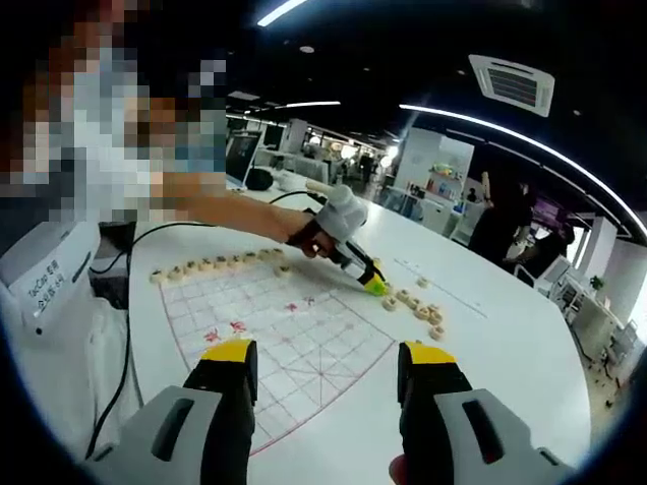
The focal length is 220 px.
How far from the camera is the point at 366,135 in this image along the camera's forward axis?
15.598 ft

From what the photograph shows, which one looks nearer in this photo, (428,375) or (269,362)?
(428,375)

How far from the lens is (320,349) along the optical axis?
0.800ft

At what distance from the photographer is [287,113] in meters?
4.785

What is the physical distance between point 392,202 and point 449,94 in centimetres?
239.4

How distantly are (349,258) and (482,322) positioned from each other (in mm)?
339

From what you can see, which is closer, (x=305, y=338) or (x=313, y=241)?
(x=305, y=338)

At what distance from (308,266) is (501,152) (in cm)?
547.1

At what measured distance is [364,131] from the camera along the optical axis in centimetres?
473.6

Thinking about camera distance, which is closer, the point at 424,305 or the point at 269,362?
the point at 269,362

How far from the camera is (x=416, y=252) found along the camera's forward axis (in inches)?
25.86

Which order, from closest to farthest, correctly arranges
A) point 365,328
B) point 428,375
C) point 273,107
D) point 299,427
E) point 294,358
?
point 428,375, point 299,427, point 294,358, point 365,328, point 273,107

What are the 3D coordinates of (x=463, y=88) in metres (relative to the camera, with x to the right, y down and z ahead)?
(2.132, -2.378, 2.124)

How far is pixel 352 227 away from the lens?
345mm

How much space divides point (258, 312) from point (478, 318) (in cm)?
45.0

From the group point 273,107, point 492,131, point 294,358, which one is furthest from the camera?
point 273,107

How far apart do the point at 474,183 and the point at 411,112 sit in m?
2.256

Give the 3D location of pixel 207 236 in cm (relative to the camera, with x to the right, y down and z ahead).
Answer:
(-26.1, -1.4, 43.1)

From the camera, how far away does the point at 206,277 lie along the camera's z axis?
310 mm

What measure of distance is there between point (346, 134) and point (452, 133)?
264.4cm

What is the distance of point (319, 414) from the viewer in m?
0.161

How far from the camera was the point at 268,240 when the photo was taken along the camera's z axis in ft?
1.606

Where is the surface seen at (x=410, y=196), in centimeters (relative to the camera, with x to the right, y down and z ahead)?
(152.1, -80.7, 349.5)
